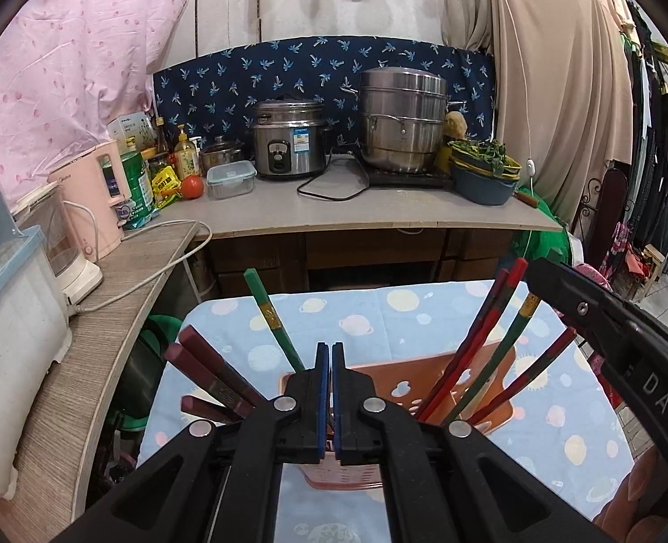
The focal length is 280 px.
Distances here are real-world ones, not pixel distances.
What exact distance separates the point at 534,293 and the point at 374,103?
29.69 inches

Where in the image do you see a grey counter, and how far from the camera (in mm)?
[374, 208], 672 mm

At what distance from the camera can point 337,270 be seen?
3.022ft

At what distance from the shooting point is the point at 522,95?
2.459 feet

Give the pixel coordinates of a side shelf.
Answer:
(84, 346)

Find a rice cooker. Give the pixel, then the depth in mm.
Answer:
[287,138], 752 mm

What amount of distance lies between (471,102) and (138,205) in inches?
48.92

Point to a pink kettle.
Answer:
[93,199]

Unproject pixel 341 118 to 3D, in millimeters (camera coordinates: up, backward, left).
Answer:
(625, -998, -33)

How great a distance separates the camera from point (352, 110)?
0.98 m

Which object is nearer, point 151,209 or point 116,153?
point 116,153

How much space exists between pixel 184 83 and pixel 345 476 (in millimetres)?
1292

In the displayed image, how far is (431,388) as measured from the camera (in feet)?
0.69

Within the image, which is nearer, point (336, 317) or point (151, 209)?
point (336, 317)

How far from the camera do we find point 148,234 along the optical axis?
536 mm

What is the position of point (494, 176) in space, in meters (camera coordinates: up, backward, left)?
(0.266, -0.635, -0.444)

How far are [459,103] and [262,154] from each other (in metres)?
0.81

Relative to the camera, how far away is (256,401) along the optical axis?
0.348 feet

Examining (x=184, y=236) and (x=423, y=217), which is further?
(x=423, y=217)

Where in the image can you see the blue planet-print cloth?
(365, 315)

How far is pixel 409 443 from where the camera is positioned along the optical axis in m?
0.06

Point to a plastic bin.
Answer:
(9, 297)

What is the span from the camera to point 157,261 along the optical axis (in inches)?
17.46
